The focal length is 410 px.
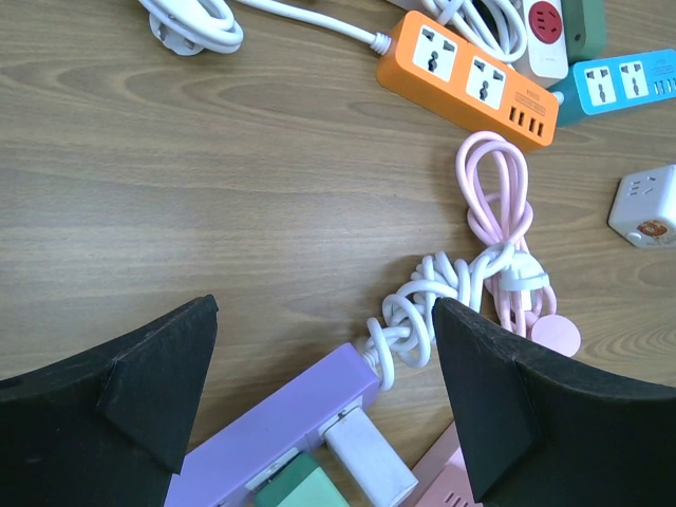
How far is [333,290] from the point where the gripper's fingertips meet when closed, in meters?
0.15

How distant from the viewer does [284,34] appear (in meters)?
0.30

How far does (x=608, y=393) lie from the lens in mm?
62

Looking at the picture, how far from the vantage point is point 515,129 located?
1.099 feet

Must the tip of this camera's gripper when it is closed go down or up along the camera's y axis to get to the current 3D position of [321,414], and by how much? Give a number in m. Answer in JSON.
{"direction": "down", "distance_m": 0.074}

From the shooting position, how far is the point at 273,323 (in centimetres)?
28.5

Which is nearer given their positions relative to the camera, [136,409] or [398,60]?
[136,409]

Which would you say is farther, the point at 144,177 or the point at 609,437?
the point at 144,177

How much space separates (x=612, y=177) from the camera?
16.54 inches

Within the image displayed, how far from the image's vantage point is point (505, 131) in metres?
0.34

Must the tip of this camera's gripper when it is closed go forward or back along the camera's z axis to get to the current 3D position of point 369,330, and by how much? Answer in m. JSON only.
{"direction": "forward", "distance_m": 0.134}

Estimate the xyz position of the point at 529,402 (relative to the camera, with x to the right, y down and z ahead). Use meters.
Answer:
(0.035, 0.027, 0.077)

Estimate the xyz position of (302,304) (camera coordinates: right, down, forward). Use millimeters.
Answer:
(-27, 32, 294)

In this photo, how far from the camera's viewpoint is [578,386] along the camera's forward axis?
6.8cm

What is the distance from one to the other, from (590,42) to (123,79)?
14.64 inches

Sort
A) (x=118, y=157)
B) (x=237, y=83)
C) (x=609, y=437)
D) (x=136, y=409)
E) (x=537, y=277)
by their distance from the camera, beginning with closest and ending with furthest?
1. (x=609, y=437)
2. (x=136, y=409)
3. (x=118, y=157)
4. (x=237, y=83)
5. (x=537, y=277)

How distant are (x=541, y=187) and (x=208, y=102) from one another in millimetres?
298

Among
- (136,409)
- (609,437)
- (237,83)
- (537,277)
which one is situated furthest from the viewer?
(537,277)

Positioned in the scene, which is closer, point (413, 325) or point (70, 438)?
point (70, 438)

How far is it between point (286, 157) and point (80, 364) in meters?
0.23

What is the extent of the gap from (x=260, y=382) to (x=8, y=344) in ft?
0.48

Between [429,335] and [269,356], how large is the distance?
0.11 metres

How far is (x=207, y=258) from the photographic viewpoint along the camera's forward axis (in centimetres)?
27.1

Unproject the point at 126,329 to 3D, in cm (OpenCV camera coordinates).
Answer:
(-13.2, 4.3, 25.2)

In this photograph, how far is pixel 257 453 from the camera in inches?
8.83

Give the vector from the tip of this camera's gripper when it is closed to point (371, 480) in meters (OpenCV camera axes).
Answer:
(0.023, 0.111, 0.086)

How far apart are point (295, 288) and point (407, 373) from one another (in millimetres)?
112
